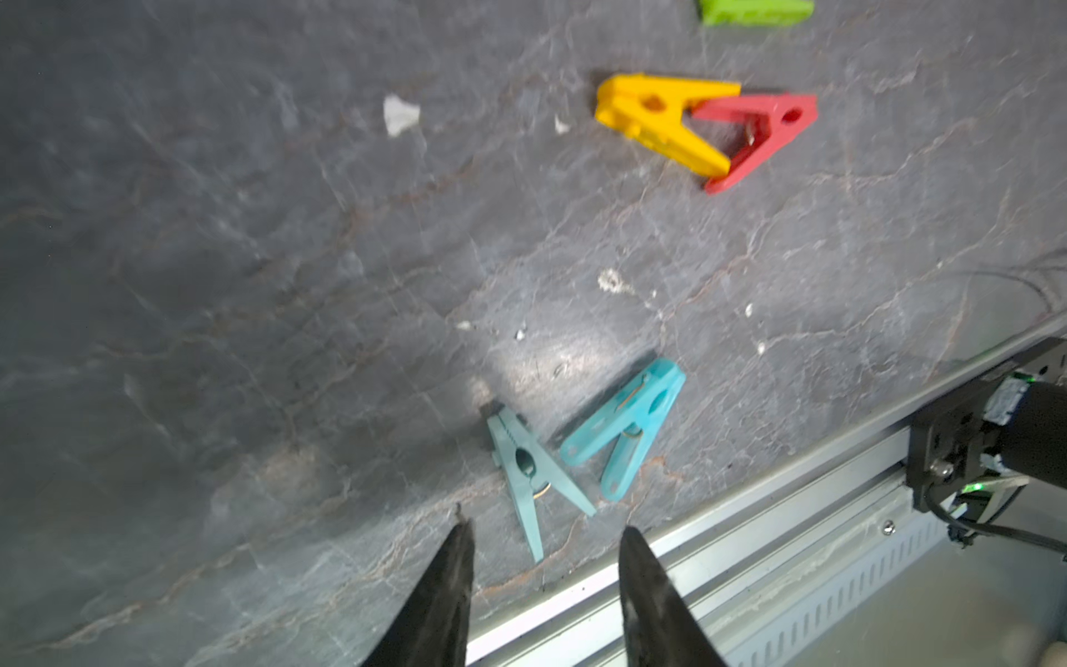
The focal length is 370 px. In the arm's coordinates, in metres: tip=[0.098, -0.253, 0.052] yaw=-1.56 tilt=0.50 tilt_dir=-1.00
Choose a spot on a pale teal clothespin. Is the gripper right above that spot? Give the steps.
Pale teal clothespin: pixel (528, 463)
Where the gripper would land: (502, 474)
Offset right in the image ≈ 0.011 m
Offset up in the image ≈ 0.000 m
Image right, in the arm's axes = (cos(yaw), sin(yaw)) = (cos(-1.56), sin(-1.56)) = (0.011, -1.000)
Image up, in the arm's axes = (-sin(yaw), cos(yaw)) = (1.000, 0.011)
Move = offset right × image right + offset up × image up = 0.011 × (0.011, -1.000) + 0.000 × (1.000, 0.011) = (0.000, -0.011) m
Goal = tip + move = (0.098, -0.253) + (0.000, -0.011) = (0.098, -0.264) m
Distance to move = √(0.000² + (-0.011)²) = 0.011 m
Lined up (within 0.02 m)? 0.011 < 0.02, so yes
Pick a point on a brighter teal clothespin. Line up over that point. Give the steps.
Brighter teal clothespin: pixel (629, 416)
Where the gripper would land: (502, 474)
Offset right in the image ≈ 0.050 m
Offset up in the image ≈ 0.011 m
Image right, in the arm's axes = (cos(yaw), sin(yaw)) = (cos(-1.56), sin(-1.56)) = (0.011, -1.000)
Image up, in the arm's axes = (-sin(yaw), cos(yaw)) = (1.000, 0.011)
Move = offset right × image right + offset up × image up = 0.050 × (0.011, -1.000) + 0.011 × (1.000, 0.011) = (0.012, -0.050) m
Goal = tip + move = (0.098, -0.253) + (0.012, -0.050) = (0.110, -0.303) m
Distance to move = √(0.012² + (-0.050)²) = 0.051 m
Already lined up (within 0.02 m)? 0.051 ≥ 0.02, so no
